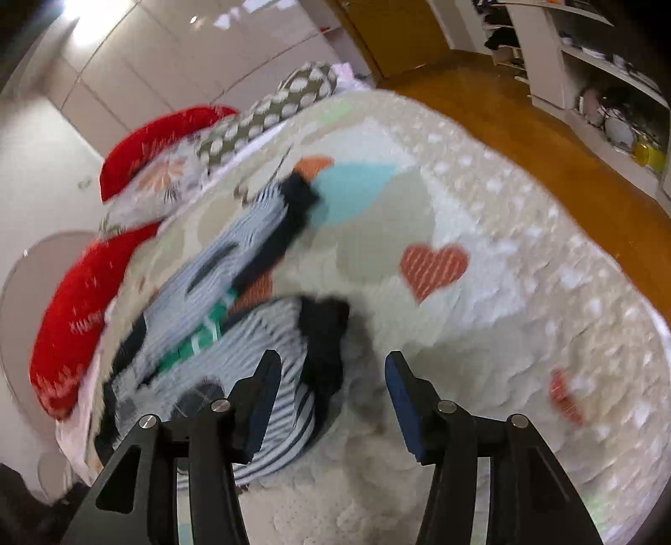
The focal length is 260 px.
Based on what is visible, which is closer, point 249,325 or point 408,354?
point 408,354

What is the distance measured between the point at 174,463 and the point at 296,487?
0.303 feet

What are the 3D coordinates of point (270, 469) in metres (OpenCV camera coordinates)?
(-0.038, 0.114, 0.129)

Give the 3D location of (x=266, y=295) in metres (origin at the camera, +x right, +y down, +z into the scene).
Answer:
(-0.056, 0.006, 0.218)

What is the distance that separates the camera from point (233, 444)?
0.061 m

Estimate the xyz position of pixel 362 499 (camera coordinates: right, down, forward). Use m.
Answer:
(0.016, 0.110, 0.101)

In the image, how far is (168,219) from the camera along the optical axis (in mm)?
638

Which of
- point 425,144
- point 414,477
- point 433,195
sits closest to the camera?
point 414,477

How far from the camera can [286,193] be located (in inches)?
8.70

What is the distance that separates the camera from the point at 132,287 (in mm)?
518

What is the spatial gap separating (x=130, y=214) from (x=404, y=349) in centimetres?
83.2

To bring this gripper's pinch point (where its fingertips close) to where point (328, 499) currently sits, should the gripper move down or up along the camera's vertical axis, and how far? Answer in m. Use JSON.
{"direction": "down", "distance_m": 0.080}

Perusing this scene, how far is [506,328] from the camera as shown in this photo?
0.113 meters

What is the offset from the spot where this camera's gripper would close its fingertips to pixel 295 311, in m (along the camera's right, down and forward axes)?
(-0.025, -0.022, 0.039)

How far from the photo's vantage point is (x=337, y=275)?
18.8cm

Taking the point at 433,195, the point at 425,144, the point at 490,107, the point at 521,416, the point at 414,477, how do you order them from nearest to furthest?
1. the point at 521,416
2. the point at 414,477
3. the point at 433,195
4. the point at 425,144
5. the point at 490,107

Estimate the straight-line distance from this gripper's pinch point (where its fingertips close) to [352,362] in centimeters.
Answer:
2.4

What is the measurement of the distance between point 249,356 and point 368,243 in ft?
0.400

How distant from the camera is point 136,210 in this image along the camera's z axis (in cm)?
58.1

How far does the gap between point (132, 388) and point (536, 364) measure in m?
0.399

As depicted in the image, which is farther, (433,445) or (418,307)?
(418,307)

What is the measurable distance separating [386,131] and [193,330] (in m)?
0.302

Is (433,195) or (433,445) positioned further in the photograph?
(433,195)

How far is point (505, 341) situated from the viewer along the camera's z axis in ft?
0.361

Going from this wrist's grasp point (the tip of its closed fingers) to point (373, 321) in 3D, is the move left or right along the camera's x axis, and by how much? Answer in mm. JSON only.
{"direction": "right", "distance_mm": 24}

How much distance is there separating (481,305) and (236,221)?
30.9 cm

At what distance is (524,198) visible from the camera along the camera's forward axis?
0.148 metres
